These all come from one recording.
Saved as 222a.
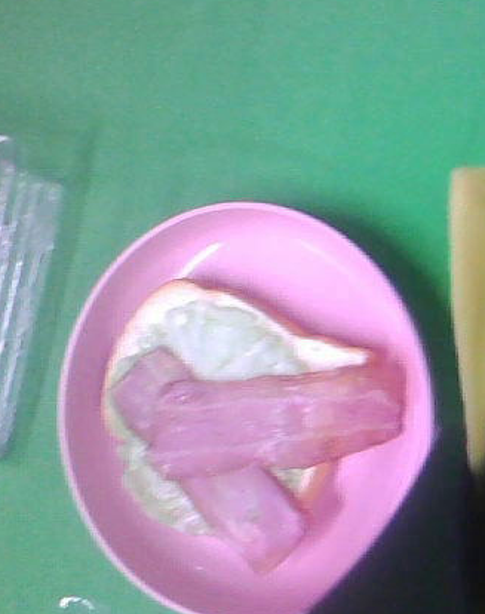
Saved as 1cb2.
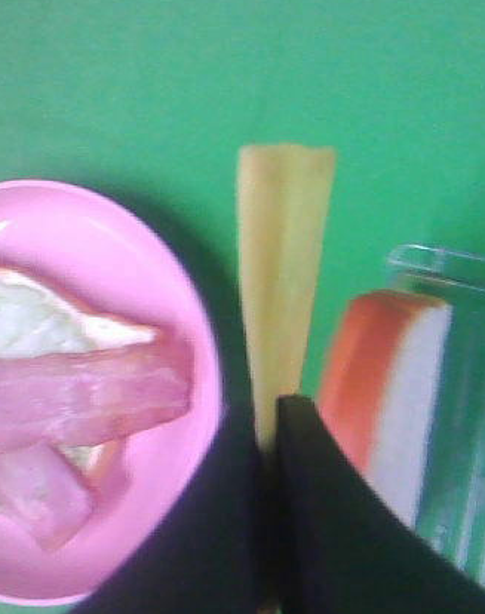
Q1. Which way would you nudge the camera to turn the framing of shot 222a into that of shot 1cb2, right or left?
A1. right

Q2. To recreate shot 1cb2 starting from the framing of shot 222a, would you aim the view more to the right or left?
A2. right

